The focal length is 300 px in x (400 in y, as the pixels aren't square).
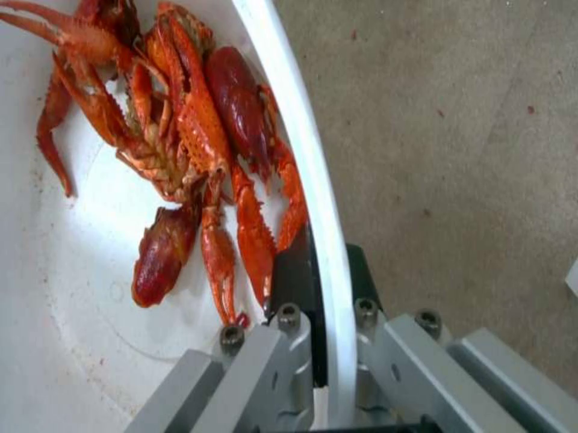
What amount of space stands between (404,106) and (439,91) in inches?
2.85

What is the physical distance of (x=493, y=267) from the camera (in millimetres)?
632

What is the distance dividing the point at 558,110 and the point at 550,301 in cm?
29.5

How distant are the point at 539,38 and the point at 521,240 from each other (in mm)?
300

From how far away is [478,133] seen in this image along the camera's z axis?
607mm

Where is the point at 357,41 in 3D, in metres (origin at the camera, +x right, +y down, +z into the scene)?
(0.151, -0.287, 0.646)

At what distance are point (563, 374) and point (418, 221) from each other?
0.398 metres

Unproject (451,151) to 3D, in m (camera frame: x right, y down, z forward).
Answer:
(0.346, -0.102, 0.623)

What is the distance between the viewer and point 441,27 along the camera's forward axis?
60.2 cm

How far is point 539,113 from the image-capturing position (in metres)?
0.577

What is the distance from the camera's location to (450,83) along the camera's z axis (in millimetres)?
609

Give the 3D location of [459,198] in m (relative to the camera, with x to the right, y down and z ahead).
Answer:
(0.367, -0.026, 0.630)

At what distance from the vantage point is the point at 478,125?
0.605 meters

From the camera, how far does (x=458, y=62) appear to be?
23.67 inches

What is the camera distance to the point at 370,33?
63.7cm

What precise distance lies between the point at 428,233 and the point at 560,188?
25.3cm

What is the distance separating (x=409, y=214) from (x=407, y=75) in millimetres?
227

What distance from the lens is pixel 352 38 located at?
0.648 metres
